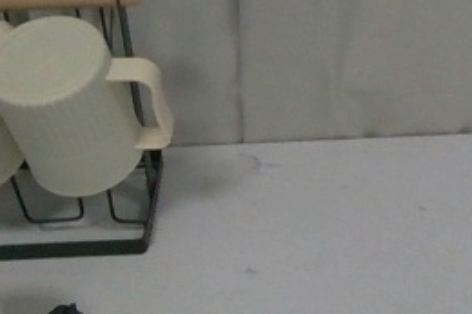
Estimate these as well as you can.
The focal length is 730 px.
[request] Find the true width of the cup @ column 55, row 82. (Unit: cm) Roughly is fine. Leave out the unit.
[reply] 9
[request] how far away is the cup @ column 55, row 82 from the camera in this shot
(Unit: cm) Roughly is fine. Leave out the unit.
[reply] 43
